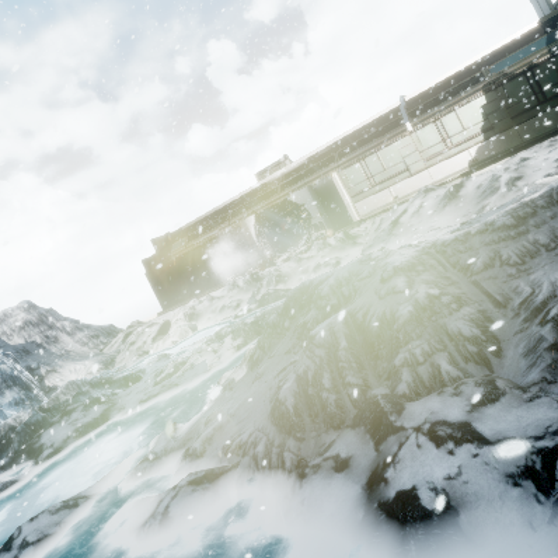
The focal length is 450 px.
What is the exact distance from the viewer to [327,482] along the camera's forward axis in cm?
486

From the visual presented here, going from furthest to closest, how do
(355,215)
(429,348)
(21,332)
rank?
(21,332), (355,215), (429,348)

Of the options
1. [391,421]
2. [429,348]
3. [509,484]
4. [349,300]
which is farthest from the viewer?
[349,300]

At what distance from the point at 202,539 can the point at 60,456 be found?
24.0 feet

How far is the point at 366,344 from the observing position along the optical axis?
5867mm

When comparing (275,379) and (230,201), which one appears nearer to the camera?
(275,379)

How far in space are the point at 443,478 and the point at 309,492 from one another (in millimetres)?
1490

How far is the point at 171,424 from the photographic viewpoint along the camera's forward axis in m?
8.83

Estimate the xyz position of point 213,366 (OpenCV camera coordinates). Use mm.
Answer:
(-1806, 2327, 12095)

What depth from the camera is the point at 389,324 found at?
5806mm

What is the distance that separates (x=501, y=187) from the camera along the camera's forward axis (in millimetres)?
15095

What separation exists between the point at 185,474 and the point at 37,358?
21.1 meters

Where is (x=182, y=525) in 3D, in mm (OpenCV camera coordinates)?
(-1181, 2934, 5484)

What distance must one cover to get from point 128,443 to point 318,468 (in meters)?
6.58

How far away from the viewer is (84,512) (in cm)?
704

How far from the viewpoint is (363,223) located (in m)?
22.4

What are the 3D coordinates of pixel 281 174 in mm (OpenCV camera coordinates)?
(17, -6216, 26339)

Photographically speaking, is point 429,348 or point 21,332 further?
point 21,332

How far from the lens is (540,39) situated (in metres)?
18.8

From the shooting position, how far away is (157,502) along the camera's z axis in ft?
20.0

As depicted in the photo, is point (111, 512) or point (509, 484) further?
point (111, 512)

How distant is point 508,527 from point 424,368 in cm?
178

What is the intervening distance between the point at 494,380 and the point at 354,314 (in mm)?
2149
